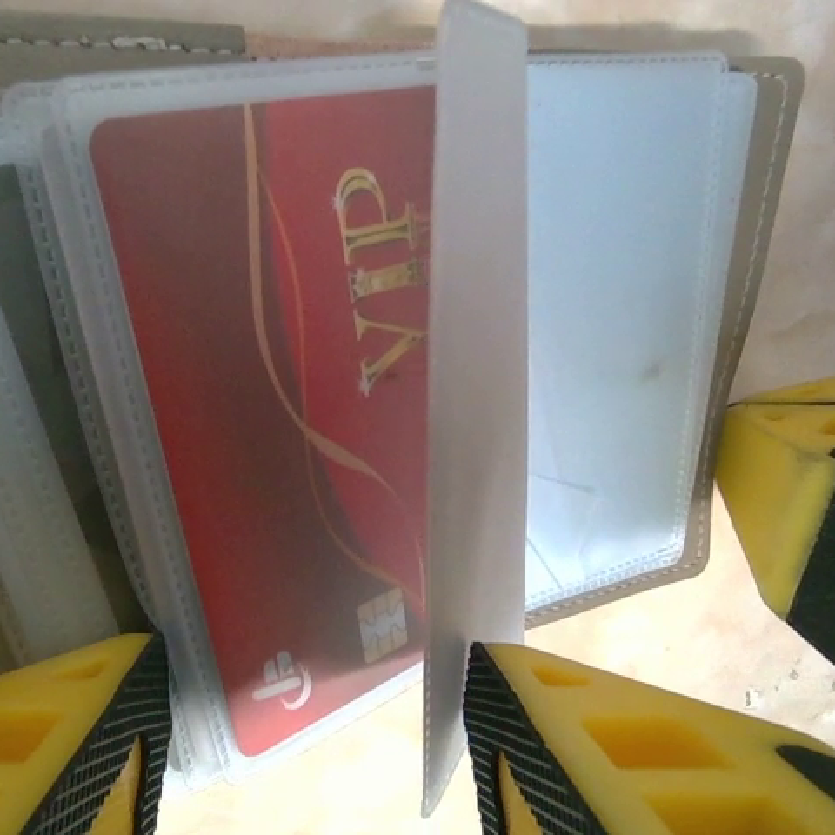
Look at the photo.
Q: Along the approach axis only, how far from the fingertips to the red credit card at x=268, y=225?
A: 14 millimetres
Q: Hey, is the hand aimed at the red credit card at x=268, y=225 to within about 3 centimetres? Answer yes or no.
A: no
